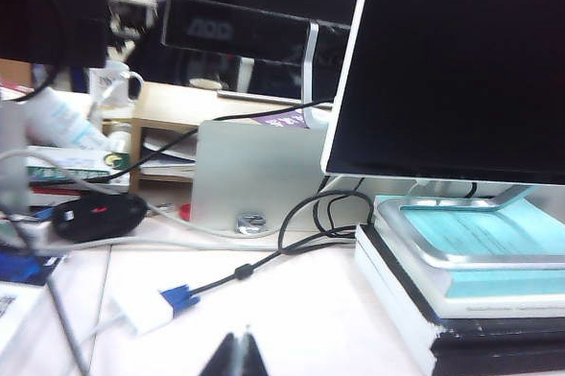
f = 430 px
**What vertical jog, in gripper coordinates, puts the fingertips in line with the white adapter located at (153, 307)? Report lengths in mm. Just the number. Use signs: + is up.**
-259

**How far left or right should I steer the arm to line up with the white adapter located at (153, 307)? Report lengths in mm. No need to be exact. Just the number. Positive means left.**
125

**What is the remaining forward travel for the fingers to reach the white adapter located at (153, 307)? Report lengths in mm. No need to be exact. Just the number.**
261

